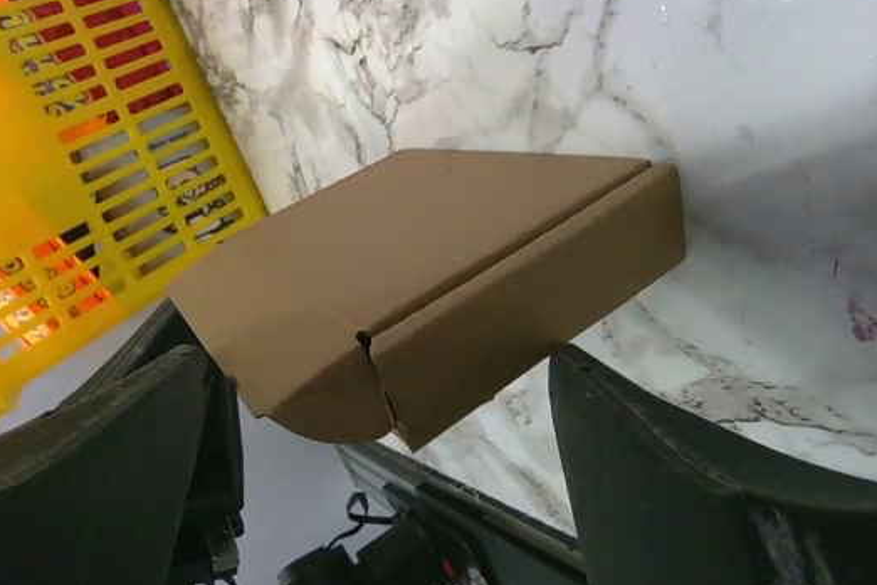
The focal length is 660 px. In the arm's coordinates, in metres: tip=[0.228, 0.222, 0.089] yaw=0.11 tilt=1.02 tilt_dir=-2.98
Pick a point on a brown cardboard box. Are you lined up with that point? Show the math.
Brown cardboard box: pixel (385, 303)
Spot straight below the gripper: (621, 226)
Error right in the picture ≈ 0.000 m
Error up in the picture ≈ 0.019 m, after correcting for the viewing angle (in raw pixels, the point is below the landing spot)
Picture right, in the arm's axes = (cos(yaw), sin(yaw)) = (cos(0.11), sin(0.11)) = (0.994, 0.110)
Picture up, in the arm's axes = (-sin(yaw), cos(yaw)) = (-0.110, 0.994)
Move = error right × picture right + error up × picture up = 0.000 × (0.994, 0.110) + 0.019 × (-0.110, 0.994) = (-0.002, 0.019) m
New position = tip + move = (0.228, 0.222) + (-0.002, 0.019) = (0.226, 0.241) m
Distance to move = √((-0.002)² + 0.019²) = 0.019 m
Lined up (within 0.02 m)? 0.019 < 0.02, so yes
